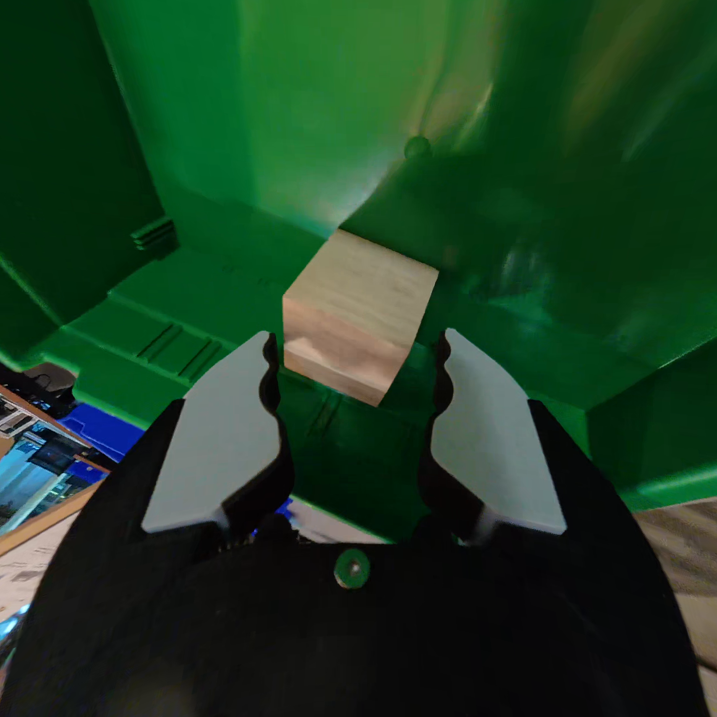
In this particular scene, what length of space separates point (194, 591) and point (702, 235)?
162 mm

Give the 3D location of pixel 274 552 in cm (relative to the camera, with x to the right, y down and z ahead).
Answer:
(-1.4, 3.3, 5.2)

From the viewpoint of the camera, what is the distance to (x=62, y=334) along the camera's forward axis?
15.2 cm

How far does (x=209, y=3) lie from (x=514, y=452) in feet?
0.540

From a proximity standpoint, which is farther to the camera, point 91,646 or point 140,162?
point 140,162

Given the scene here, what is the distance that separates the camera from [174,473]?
70 mm

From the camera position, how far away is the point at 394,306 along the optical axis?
0.121m

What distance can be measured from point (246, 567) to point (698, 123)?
14.8cm

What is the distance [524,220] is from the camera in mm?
113

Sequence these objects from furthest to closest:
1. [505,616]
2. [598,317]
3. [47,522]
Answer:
[47,522]
[598,317]
[505,616]

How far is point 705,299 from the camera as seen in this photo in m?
0.110

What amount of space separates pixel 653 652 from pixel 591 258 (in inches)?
4.51

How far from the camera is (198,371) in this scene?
0.503 feet

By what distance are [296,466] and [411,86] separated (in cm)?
14.5

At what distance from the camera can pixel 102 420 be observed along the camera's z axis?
0.370 m

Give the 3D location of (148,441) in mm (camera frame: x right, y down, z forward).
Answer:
(-53, 21, 77)

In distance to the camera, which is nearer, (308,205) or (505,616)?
(505,616)

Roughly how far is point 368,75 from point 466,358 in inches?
3.84

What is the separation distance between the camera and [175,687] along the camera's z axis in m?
0.039

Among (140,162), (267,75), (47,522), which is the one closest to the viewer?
(267,75)

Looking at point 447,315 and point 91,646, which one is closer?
point 91,646

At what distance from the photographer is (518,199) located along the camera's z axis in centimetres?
10.9

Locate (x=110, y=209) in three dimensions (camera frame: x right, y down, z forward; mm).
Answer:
(-120, -72, 149)
